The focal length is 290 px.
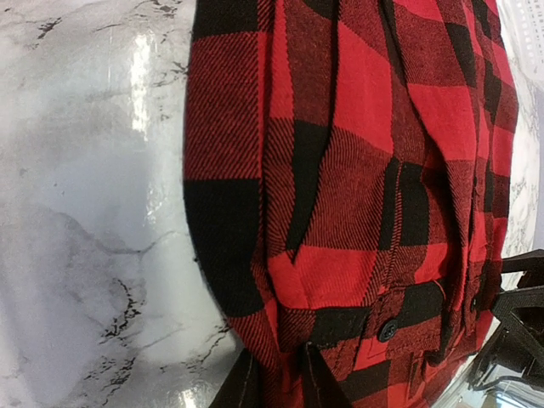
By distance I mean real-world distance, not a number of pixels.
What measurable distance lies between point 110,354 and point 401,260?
11.0cm

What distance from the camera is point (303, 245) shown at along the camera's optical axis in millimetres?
86

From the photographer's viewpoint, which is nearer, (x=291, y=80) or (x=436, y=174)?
(x=291, y=80)

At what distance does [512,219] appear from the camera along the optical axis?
0.27 meters

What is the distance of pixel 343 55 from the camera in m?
0.08

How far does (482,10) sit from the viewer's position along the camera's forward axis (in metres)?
0.15

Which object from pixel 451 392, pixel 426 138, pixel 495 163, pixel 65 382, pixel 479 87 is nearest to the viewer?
pixel 65 382

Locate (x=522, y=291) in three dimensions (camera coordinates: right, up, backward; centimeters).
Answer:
(17.0, -5.7, -14.3)

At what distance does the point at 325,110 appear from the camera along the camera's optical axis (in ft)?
0.27

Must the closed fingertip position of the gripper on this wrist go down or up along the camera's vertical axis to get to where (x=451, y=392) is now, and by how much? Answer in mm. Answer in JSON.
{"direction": "down", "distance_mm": 172}

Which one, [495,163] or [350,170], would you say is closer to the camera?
[350,170]

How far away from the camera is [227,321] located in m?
0.09

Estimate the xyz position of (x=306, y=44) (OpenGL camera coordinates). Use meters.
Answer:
(0.008, 0.048, -0.074)

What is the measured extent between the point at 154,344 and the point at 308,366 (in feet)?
0.15

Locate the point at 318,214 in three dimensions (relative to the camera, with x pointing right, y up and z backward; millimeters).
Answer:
(12, -1, -86)

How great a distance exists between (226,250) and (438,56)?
0.415 feet

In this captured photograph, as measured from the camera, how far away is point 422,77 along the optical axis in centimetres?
10.7

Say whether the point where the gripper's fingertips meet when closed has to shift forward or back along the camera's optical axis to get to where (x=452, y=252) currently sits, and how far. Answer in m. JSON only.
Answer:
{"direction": "forward", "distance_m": 0.035}

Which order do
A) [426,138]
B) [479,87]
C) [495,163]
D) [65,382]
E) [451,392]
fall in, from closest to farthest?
[65,382], [426,138], [479,87], [495,163], [451,392]

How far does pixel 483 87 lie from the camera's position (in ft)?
0.51

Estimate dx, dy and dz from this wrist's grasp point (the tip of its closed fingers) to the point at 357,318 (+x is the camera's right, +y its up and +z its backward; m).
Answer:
(0.028, 0.013, -0.005)

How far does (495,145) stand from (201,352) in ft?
0.80

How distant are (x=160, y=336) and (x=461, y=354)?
0.23 metres

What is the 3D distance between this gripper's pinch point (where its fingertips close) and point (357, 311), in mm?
32

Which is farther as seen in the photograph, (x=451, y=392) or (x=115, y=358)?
(x=451, y=392)

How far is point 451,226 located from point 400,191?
0.04 metres

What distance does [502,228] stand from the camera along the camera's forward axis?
0.19 m
